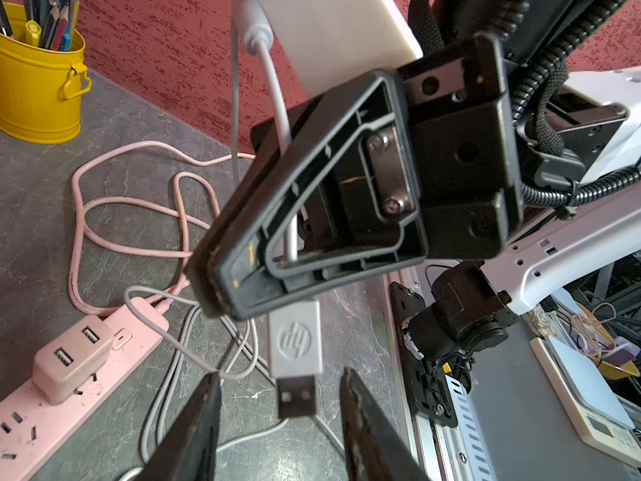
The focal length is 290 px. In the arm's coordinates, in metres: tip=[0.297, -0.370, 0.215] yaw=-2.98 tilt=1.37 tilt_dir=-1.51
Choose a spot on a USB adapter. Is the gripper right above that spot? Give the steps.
USB adapter: at (72, 357)
Where the gripper would land: (280, 383)
Gap right in the picture ≈ -0.083 m
Gap up in the picture ≈ 0.049 m
Picture right, in the arm's axes = (cos(yaw), sin(yaw)) = (cos(-2.98), sin(-2.98)) = (-0.987, -0.161)
Picture up, in the arm's axes = (-sin(yaw), cos(yaw)) = (0.161, -0.987)
Move = gap right × picture right + gap up × picture up = -0.083 × (-0.987, -0.161) + 0.049 × (0.161, -0.987) = (0.090, -0.035) m
Target = tip + move = (0.297, -0.370) + (0.090, -0.035) = (0.387, -0.405) m
Distance to move = √(0.090² + (-0.035)²) = 0.097 m
Lined up (within 0.02 m)? 0.097 ≥ 0.02, so no
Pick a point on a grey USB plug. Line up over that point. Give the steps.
Grey USB plug: at (294, 343)
Where the gripper would land: (280, 383)
Gap right in the picture ≈ -0.004 m
Gap up in the picture ≈ 0.003 m
Picture right, in the arm's axes = (cos(yaw), sin(yaw)) = (cos(-2.98), sin(-2.98)) = (-0.987, -0.161)
Picture up, in the arm's axes = (-sin(yaw), cos(yaw)) = (0.161, -0.987)
Move = gap right × picture right + gap up × picture up = -0.004 × (-0.987, -0.161) + 0.003 × (0.161, -0.987) = (0.004, -0.002) m
Target = tip + move = (0.297, -0.370) + (0.004, -0.002) = (0.301, -0.372) m
Distance to move = √(0.004² + (-0.002)²) = 0.004 m
Lined up to begin with (within 0.02 m)? 0.004 < 0.02, so yes
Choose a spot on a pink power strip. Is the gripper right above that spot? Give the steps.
Pink power strip: at (46, 415)
Where the gripper would land: (280, 383)
Gap right in the picture ≈ -0.089 m
Gap up in the picture ≈ 0.031 m (measured parallel to the ground, though from here the point appears below the landing spot)
Picture right, in the arm's axes = (cos(yaw), sin(yaw)) = (cos(-2.98), sin(-2.98)) = (-0.987, -0.161)
Picture up, in the arm's axes = (-sin(yaw), cos(yaw)) = (0.161, -0.987)
Move = gap right × picture right + gap up × picture up = -0.089 × (-0.987, -0.161) + 0.031 × (0.161, -0.987) = (0.093, -0.016) m
Target = tip + move = (0.297, -0.370) + (0.093, -0.016) = (0.390, -0.386) m
Distance to move = √(0.093² + (-0.016)²) = 0.094 m
Lined up (within 0.02 m)? 0.094 ≥ 0.02, so no
